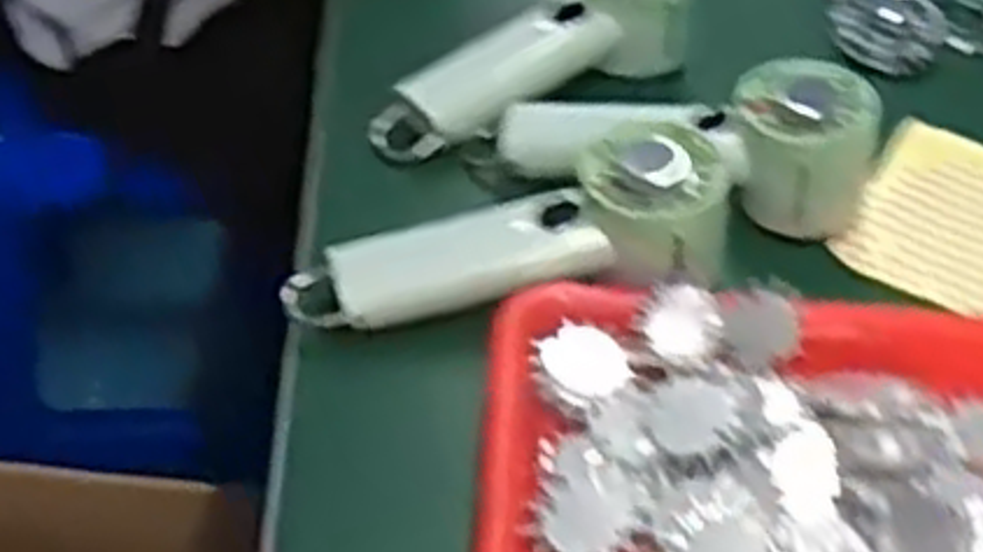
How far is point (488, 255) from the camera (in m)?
0.645
